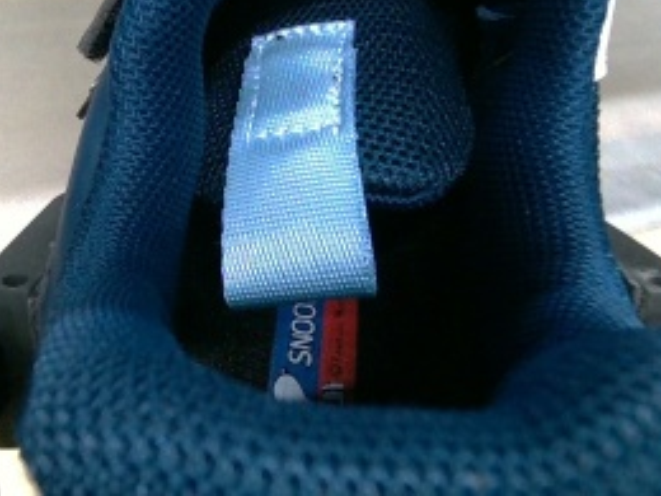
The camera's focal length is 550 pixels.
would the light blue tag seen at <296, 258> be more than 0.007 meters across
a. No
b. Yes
b

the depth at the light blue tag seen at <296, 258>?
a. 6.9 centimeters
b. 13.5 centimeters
a

